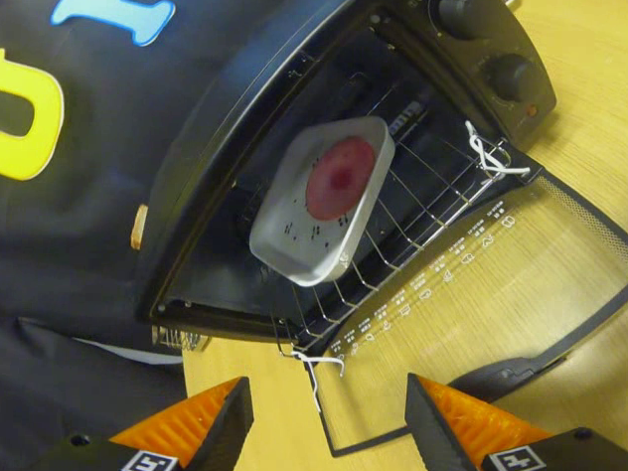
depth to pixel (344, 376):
0.277 m
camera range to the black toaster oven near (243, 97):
0.142 m
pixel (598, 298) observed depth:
0.125 m
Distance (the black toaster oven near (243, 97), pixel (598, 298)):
0.231 m
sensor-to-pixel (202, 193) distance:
0.161 m
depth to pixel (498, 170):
0.173 m
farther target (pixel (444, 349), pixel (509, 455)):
pixel (444, 349)
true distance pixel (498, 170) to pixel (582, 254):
0.083 m
